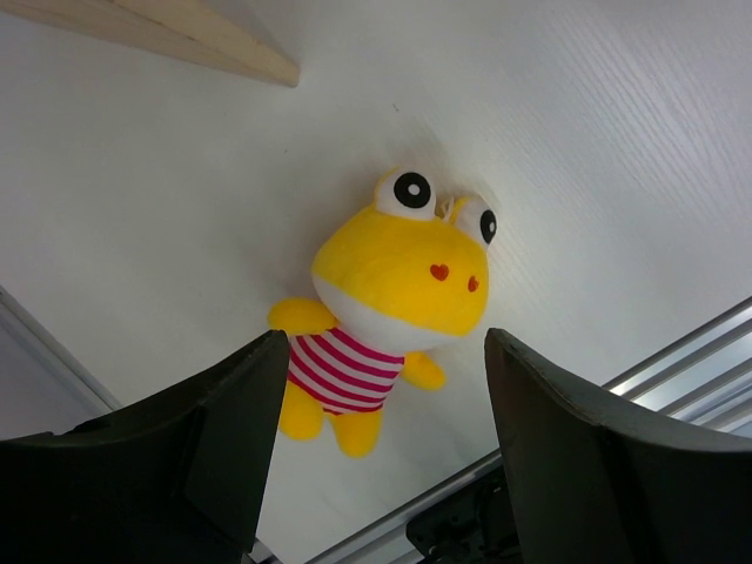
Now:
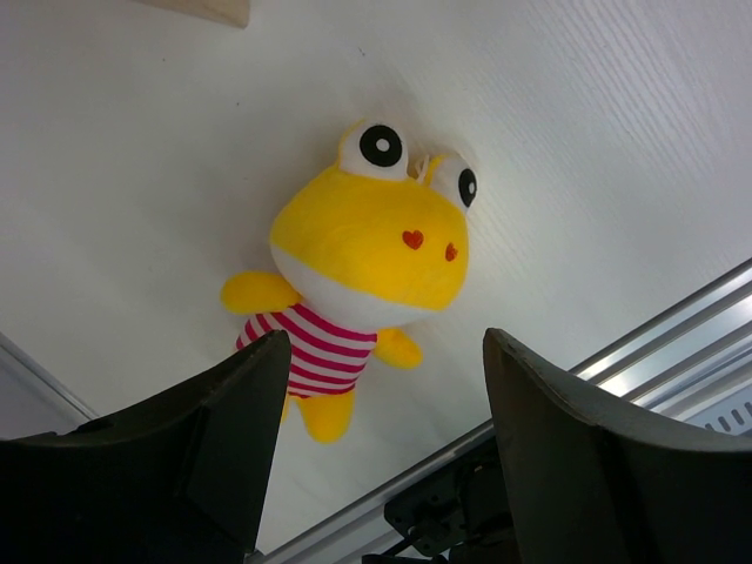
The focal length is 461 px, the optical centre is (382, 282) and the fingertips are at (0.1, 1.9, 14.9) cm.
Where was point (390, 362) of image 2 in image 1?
[416, 383]
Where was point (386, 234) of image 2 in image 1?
[415, 267]
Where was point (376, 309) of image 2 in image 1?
[405, 334]
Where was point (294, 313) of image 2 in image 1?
[331, 335]
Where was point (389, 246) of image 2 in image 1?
[418, 277]
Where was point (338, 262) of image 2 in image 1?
[373, 291]
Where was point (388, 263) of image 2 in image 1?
[416, 293]
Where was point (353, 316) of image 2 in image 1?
[383, 340]
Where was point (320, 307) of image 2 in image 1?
[354, 331]
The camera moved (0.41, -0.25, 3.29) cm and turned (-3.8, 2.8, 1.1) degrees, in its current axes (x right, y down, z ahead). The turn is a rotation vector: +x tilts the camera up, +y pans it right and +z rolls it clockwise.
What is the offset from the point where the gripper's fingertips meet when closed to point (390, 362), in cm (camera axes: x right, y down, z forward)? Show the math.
In image 1: (416, 383)
Lens distortion: small, but the shift is too small to rely on once the turn is undone
Depth by eye ≈ 31.8 cm
Right of the camera = (x - centre x) · depth / focal length = (390 - 382) · 31.8 / 461 = 0.6 cm
Down from the camera = (y - centre y) · depth / focal length = (362 - 282) · 31.8 / 461 = 5.5 cm
Offset = (right, down, depth) - fingertips = (0.6, 5.5, 31.8) - (0.1, 1.9, 14.9) = (0.5, 3.6, 16.9) cm
Between the fingers? no
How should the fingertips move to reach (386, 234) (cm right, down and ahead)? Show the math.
In image 1: (415, 267)
Lens distortion: small
Corrected for the turn = (415, 267) rotated by (3.8, -2.8, -1.1) degrees = (392, 236)
Shift in x = 392 - 386 = 6 px, too small to triangulate
Depth by eye ≈ 24.0 cm
Right of the camera = (x - centre x) · depth / focal length = (386 - 382) · 24.0 / 461 = 0.2 cm
Down from the camera = (y - centre y) · depth / focal length = (234 - 282) · 24.0 / 461 = -2.5 cm
Offset = (right, down, depth) - fingertips = (0.2, -2.5, 24.0) - (0.1, 1.9, 14.9) = (0.1, -4.4, 9.1) cm
Between the fingers? no
